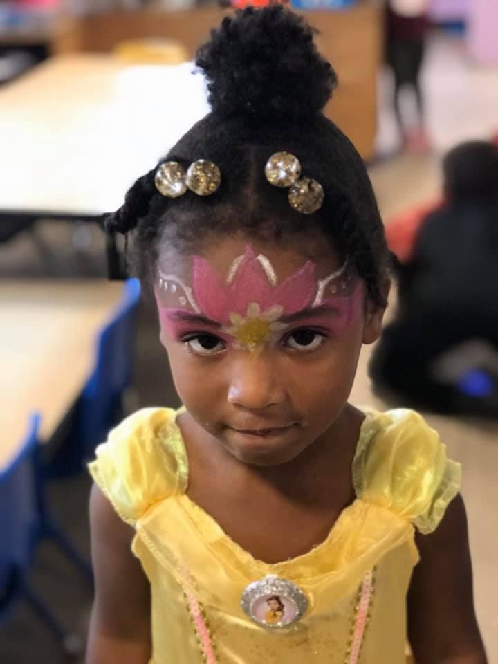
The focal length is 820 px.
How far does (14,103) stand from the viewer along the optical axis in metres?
2.19

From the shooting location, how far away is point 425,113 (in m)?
3.52

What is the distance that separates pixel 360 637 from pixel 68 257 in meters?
1.85

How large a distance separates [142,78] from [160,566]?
126cm

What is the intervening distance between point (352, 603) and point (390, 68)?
272 centimetres

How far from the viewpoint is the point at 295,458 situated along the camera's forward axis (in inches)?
24.2

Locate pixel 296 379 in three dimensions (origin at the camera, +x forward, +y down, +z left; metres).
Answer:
(0.52, 0.03, -0.03)

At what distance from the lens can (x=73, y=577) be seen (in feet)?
5.62

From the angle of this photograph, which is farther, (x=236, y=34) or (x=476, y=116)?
(x=476, y=116)

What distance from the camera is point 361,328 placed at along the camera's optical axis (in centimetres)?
56

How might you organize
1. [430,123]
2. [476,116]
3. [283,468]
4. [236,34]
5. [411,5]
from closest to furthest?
[236,34]
[283,468]
[476,116]
[430,123]
[411,5]

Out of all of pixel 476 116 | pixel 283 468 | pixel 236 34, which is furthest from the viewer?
pixel 476 116

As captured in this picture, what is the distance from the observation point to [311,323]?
1.72 ft

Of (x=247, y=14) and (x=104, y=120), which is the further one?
(x=104, y=120)

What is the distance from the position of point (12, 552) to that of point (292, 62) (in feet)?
3.44

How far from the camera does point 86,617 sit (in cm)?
162

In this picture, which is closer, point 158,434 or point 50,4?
point 158,434

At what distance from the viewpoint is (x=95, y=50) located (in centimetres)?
386

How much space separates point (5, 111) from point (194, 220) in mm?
1780

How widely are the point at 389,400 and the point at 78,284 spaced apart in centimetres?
131

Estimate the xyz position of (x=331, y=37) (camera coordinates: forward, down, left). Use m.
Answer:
(0.73, -0.26, -0.07)

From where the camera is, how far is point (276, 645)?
2.01ft

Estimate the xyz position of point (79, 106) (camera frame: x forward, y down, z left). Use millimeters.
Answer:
(2062, -568, 426)
